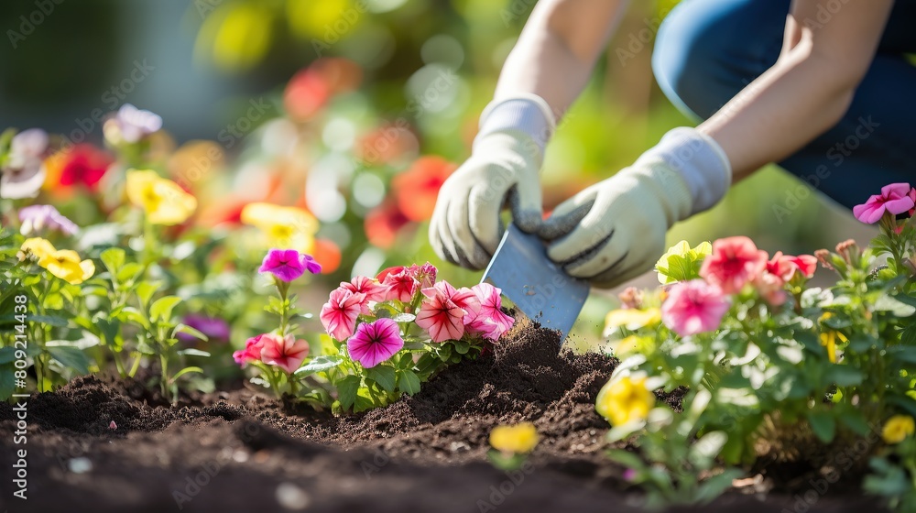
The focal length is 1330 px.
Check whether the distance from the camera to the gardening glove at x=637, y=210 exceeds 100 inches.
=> no
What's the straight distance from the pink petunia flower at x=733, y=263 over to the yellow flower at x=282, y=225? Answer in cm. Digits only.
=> 55.5
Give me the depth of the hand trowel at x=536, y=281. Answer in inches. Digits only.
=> 46.3
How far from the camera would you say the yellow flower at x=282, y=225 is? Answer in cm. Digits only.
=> 135.3
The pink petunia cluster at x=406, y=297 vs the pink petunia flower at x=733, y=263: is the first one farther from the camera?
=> yes
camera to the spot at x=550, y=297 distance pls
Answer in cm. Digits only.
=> 118.0
